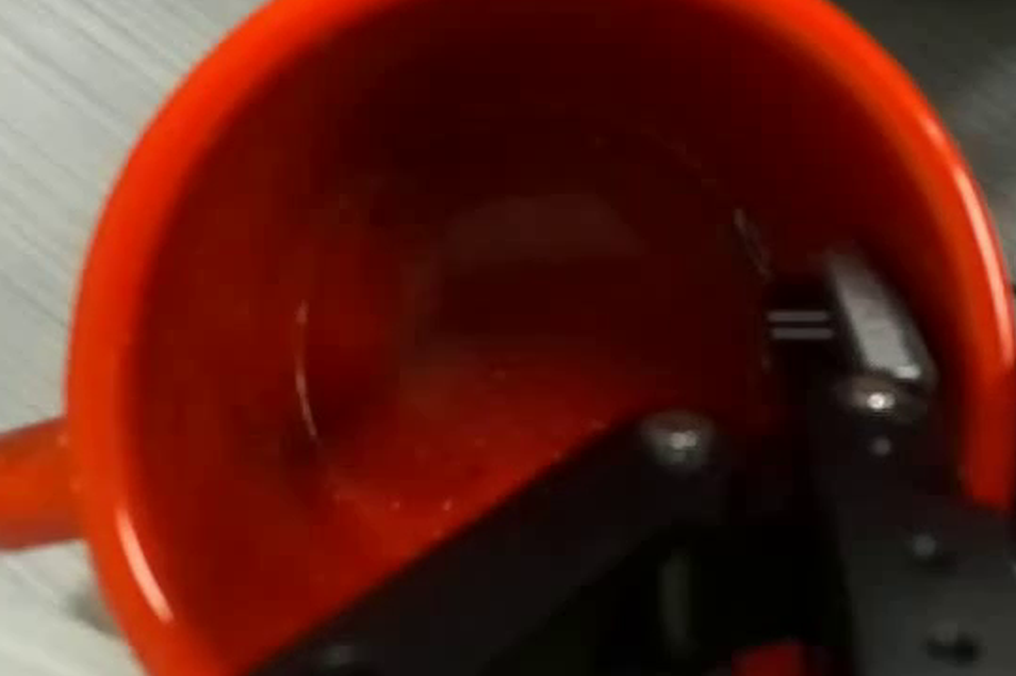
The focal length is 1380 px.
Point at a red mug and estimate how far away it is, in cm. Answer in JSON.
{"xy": [543, 128], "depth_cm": 20.7}
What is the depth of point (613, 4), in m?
0.156
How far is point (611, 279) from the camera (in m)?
0.212
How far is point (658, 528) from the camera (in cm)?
10.8
